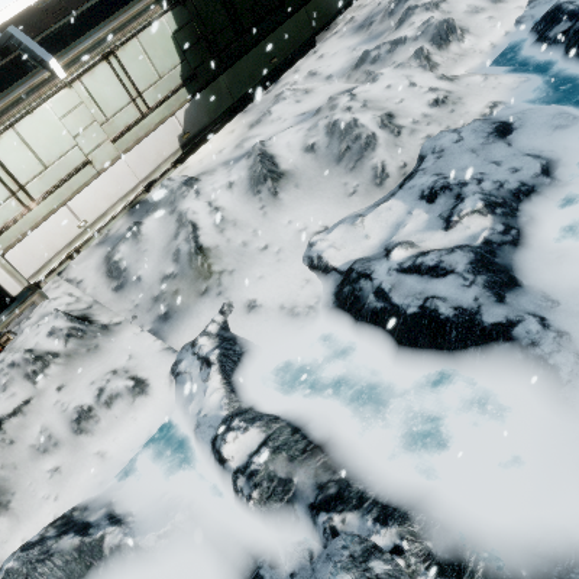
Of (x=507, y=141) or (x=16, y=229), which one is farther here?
(x=16, y=229)

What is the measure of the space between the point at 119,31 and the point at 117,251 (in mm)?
5471

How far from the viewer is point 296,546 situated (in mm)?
4306

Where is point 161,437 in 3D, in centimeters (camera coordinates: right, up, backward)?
(-195, -226, -667)

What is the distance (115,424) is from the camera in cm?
673

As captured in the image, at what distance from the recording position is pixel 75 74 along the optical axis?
34.6 feet

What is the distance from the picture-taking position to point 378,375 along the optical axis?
5804mm

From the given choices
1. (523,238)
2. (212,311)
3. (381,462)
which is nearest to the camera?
(381,462)

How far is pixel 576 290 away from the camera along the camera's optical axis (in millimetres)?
5311

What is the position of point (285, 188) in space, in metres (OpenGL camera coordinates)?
(-0.10, 1.86, -9.25)

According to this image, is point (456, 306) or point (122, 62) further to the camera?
point (122, 62)

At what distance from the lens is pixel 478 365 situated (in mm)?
5112

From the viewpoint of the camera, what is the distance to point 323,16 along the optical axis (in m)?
15.0

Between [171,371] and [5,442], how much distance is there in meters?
2.78

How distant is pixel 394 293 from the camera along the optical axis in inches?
238

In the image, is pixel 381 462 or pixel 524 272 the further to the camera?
pixel 524 272

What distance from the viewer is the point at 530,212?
259 inches

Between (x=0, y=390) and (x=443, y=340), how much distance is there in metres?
6.94

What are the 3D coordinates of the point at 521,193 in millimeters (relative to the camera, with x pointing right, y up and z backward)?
(3143, 1251, -6784)

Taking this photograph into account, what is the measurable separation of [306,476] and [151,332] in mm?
4527

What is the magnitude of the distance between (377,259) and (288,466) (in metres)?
3.27

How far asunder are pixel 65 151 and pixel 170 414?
7.05 meters

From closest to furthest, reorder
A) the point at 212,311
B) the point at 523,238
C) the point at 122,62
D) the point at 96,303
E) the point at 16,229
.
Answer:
the point at 523,238
the point at 212,311
the point at 96,303
the point at 16,229
the point at 122,62
